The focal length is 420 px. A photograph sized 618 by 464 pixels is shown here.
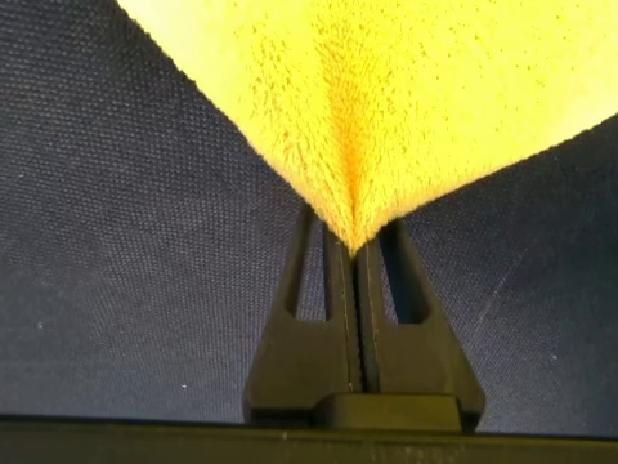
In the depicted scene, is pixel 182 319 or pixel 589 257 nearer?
pixel 589 257

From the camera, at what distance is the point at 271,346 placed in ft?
0.28

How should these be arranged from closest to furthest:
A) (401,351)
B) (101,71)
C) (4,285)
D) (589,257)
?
(401,351)
(101,71)
(589,257)
(4,285)

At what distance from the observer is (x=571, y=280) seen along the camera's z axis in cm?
14.9

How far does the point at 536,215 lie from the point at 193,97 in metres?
0.11

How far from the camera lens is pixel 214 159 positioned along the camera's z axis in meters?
0.13

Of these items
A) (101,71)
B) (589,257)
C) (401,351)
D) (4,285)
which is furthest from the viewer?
(4,285)

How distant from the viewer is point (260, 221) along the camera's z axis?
14.0cm

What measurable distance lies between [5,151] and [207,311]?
8.8 centimetres

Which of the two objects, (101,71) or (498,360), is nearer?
(101,71)

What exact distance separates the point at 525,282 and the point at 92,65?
156 mm

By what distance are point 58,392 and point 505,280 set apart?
215mm

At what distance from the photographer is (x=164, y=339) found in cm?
17.8

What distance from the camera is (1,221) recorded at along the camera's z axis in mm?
145

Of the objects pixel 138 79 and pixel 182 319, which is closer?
pixel 138 79

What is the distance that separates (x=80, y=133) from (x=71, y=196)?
25mm

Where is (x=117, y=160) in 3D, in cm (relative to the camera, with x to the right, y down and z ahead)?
(-6.0, -2.2, 12.9)

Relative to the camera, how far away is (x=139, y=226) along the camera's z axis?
14.3 cm

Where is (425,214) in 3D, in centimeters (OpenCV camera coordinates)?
(3.8, -0.6, 13.6)

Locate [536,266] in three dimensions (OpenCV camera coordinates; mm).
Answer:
(80, 12, 146)

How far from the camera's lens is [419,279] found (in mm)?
101

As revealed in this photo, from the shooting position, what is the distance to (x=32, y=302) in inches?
6.64
